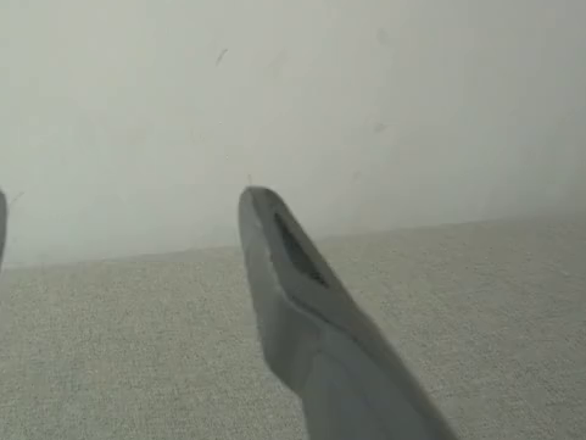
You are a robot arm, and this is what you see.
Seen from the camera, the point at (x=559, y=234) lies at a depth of 48.4 cm.
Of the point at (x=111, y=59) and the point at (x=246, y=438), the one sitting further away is the point at (x=111, y=59).
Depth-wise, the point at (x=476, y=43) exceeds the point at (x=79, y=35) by 11.6 cm.
